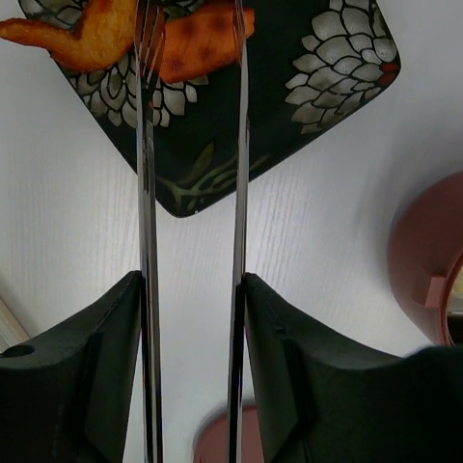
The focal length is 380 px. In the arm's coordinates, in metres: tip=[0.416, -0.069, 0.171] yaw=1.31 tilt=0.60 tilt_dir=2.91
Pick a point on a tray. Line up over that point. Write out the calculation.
Tray: at (324, 57)
Going straight down, the gripper lands at: (200, 214)
Offset right in the picture ≈ 0.084 m
Offset up in the picture ≈ 0.109 m
Picture right, in the arm's axes = (cos(yaw), sin(yaw)) = (cos(1.31), sin(1.31)) = (0.258, 0.966)
Picture up, in the arm's axes = (-sin(yaw), cos(yaw)) = (-0.966, 0.258)
Move = offset right × picture right + offset up × picture up = 0.084 × (0.258, 0.966) + 0.109 × (-0.966, 0.258) = (-0.084, 0.109) m
Goal = tip + move = (0.416, -0.069) + (-0.084, 0.109) = (0.332, 0.040) m
Distance to move = √((-0.084)² + 0.109²) = 0.138 m
Lined up to begin with (within 0.02 m)? 0.138 ≥ 0.02, so no
